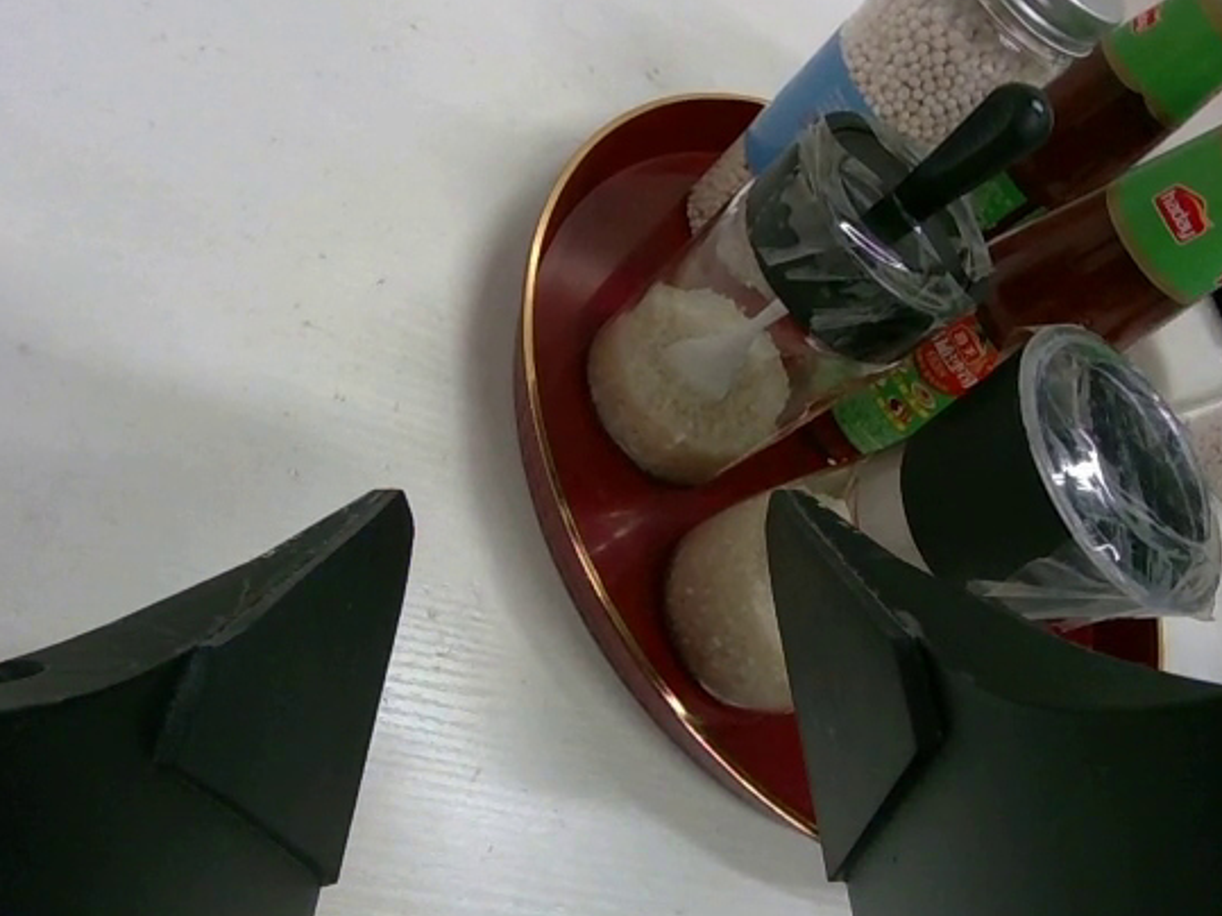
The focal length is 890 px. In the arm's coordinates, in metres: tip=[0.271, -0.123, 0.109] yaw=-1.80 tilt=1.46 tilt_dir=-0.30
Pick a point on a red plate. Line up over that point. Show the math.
Red plate: pixel (613, 223)
Going straight down, the gripper lands at: (385, 655)
Gap right in the image ≈ 0.060 m
Gap up in the image ≈ 0.166 m
Image right, in the arm's axes = (cos(yaw), sin(yaw)) = (cos(-1.80), sin(-1.80)) = (-0.227, -0.974)
Image up, in the arm's axes = (-sin(yaw), cos(yaw)) = (0.974, -0.227)
Move = gap right * image right + gap up * image up = 0.060 * (-0.227, -0.974) + 0.166 * (0.974, -0.227) = (0.148, -0.096) m
Target = tip + move = (0.271, -0.123) + (0.148, -0.096) = (0.419, -0.219) m
Length of the move = sqrt(0.148^2 + (-0.096)^2) = 0.176 m
Lined up before moving (within 0.02 m)? 0.176 >= 0.02, so no
